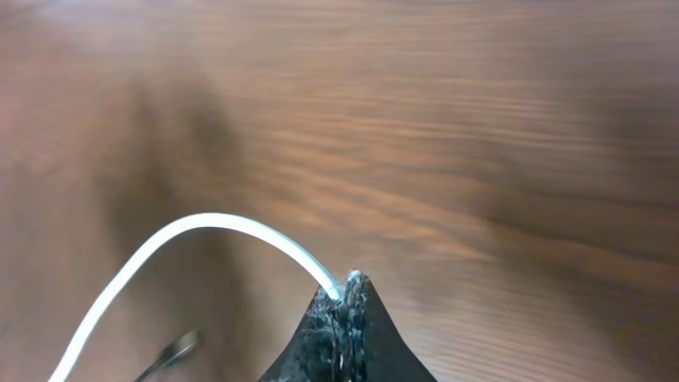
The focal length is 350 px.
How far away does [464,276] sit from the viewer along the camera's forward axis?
20.8 centimetres

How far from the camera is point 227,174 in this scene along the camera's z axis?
290 millimetres

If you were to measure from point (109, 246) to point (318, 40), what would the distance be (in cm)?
26.3

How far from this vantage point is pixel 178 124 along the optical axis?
0.33m

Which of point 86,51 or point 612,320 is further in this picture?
point 86,51

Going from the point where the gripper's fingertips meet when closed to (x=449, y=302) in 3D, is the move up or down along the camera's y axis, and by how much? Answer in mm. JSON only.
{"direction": "down", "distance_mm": 33}

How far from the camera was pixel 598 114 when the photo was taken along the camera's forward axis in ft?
0.70

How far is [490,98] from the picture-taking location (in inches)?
9.45

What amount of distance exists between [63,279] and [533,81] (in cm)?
42.2

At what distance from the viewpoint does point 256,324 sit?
24.0 centimetres

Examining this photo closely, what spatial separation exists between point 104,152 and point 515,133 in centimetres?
37.6

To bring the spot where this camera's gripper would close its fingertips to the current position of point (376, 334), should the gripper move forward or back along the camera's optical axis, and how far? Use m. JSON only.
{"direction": "back", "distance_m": 0.029}

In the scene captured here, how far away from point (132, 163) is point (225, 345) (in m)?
0.20

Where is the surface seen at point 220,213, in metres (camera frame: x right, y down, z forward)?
(-0.094, 0.020, 0.280)

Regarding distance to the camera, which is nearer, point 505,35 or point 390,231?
point 390,231

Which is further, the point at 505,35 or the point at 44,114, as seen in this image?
the point at 44,114

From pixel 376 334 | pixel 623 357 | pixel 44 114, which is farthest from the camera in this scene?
pixel 44 114

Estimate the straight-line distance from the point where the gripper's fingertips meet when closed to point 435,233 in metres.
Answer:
0.14

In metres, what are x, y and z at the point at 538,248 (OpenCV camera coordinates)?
(0.119, 0.035, 0.201)

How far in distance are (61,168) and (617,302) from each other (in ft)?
1.60

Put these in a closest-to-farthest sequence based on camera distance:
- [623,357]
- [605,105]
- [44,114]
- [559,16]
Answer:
[623,357] → [605,105] → [559,16] → [44,114]

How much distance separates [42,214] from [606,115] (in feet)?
1.62

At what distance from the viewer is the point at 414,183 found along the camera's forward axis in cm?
23.7

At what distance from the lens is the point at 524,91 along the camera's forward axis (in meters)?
0.23

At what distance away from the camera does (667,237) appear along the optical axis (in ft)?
0.60

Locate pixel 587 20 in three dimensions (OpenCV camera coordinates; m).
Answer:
(0.174, -0.117, 0.236)

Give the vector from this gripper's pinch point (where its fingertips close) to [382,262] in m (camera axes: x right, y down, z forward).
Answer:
(0.030, 0.013, 0.132)
